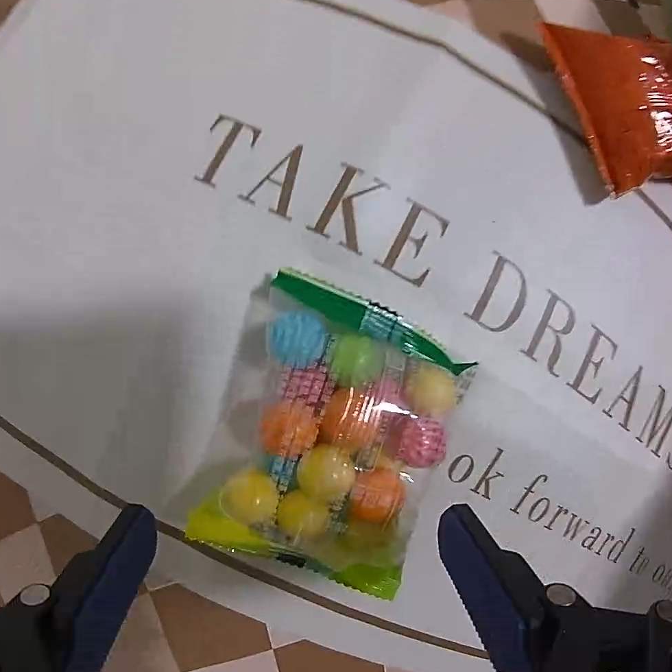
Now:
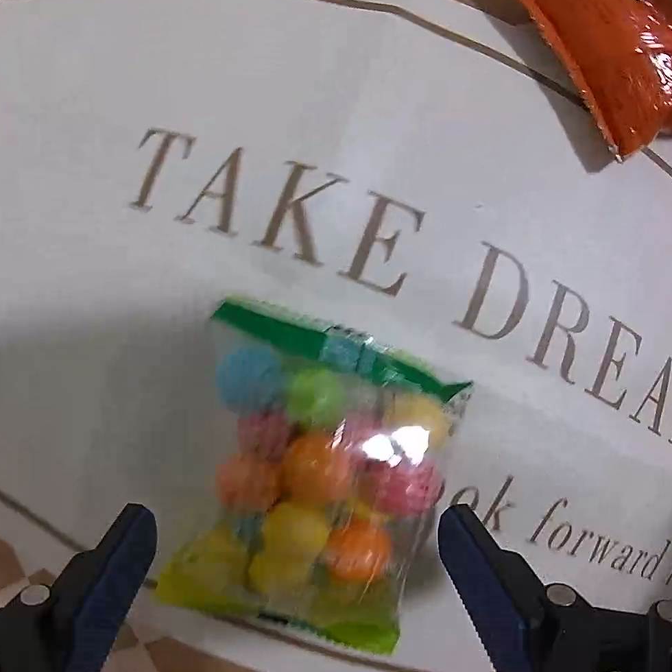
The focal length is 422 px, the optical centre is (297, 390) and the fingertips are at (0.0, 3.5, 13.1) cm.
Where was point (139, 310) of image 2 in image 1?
[196, 274]
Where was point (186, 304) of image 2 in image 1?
[242, 273]
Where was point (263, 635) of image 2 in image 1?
[270, 584]
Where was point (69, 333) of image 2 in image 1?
[123, 288]
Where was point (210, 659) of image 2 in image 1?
[214, 609]
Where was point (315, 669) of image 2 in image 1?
[314, 622]
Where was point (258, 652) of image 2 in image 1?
[263, 602]
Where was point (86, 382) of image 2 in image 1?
[134, 335]
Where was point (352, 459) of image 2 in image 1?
[382, 413]
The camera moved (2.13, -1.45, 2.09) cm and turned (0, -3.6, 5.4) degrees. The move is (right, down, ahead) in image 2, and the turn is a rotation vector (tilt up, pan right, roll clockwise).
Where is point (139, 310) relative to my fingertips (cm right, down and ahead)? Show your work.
Same point in image 1: (196, 274)
Lens distortion: small
Without the rotation = (196, 274) rotated by (0, 3.6, -5.4) degrees = (213, 284)
Disparity in x = 213 - 139 = 74 px
Pixels from centre = 213 - 297 = -84 px
Depth = (focal length × move right - pixels from centre × move ahead) / disparity = (422 × 2.13 - (-84) × 2.09) / 74 = (898.86 - (-175.56)) / 74 = 1074.42 / 74 = 14.5 cm
Right of the camera ≈ -5.8 cm
Down from the camera ≈ -2.9 cm
From the fingertips = (right, down, depth) - fingertips = (-5.8, -2.9, 14.5) - (0.0, 3.5, 13.1) = (-5.8, -6.4, 1.4) cm
If I closed now, would that point be between the fingertips? no
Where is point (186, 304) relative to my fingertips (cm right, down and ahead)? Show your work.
Same point in image 1: (242, 273)
Lens distortion: small
Without the rotation = (242, 273) rotated by (0, 3.6, -5.4) degrees = (258, 278)
Disparity in x = 258 - 186 = 72 px
Pixels from centre = 258 - 297 = -39 px
Depth = (focal length × move right - pixels from centre × move ahead) / disparity = (422 × 2.13 - (-39) × 2.09) / 72 = (898.86 - (-81.51)) / 72 = 980.37 / 72 = 13.6 cm
Right of the camera ≈ -3.7 cm
Down from the camera ≈ -2.9 cm
From the fingertips = (right, down, depth) - fingertips = (-3.7, -2.9, 13.6) - (0.0, 3.5, 13.1) = (-3.7, -6.4, 0.5) cm
If I closed now, would that point be between the fingertips? no
